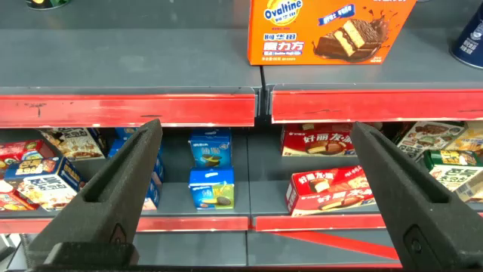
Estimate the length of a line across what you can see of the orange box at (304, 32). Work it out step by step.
Actual size ≈ 15.3 cm
Edges: (249, 32), (398, 32)
Apparent size = 398 − 249 = 149 px
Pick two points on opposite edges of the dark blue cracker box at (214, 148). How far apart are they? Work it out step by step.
Actual size ≈ 8.6 cm
Edges: (192, 148), (231, 148)
Apparent size = 231 − 192 = 39 px
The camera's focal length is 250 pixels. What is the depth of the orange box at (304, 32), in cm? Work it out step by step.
Distance from the camera = focal length × actual size / apparent size = 250 × 15.3 / 149 = 25.7 cm
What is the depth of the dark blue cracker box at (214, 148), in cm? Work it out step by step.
Distance from the camera = focal length × actual size / apparent size = 250 × 8.6 / 39 = 55.1 cm
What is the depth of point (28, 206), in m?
0.530
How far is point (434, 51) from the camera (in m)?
0.294
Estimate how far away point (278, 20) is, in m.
0.237
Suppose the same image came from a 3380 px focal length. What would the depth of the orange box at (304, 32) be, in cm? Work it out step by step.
Distance from the camera = focal length × actual size / apparent size = 3380 × 15.3 / 149 = 347.1 cm
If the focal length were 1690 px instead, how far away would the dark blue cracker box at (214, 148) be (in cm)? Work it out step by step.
Distance from the camera = focal length × actual size / apparent size = 1690 × 8.6 / 39 = 372.7 cm
